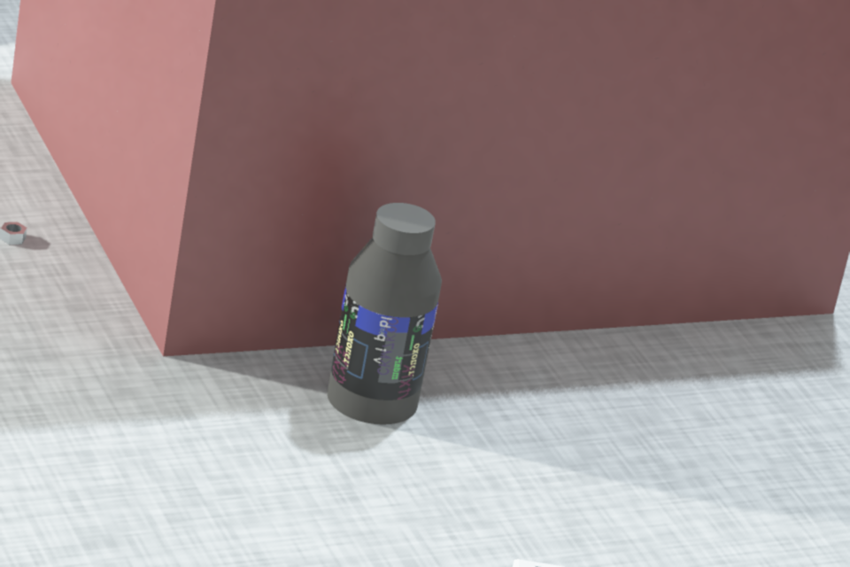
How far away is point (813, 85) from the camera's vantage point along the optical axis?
182.5cm

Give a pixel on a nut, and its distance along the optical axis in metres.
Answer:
[13, 233], 1.832 metres

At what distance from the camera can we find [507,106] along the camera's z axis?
1758mm

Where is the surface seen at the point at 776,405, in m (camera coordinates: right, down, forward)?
(0.189, 0.065, 1.822)

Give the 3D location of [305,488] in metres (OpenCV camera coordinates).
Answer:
(-0.059, 0.102, 1.679)

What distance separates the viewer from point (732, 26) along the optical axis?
1.784 meters

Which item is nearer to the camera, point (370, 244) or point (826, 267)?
point (370, 244)

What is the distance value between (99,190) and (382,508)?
284 millimetres

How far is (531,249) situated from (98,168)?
0.241 meters

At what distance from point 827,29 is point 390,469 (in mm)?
342

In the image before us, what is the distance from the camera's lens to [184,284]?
1743 millimetres

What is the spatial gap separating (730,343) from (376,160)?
25.0 cm

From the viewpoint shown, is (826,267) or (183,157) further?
(826,267)

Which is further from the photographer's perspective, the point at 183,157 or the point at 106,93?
the point at 106,93

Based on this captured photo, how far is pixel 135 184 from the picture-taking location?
1.789m

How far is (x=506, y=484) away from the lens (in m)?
1.712

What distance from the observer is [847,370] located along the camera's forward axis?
6.122 feet

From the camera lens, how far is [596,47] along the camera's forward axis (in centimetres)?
175.9
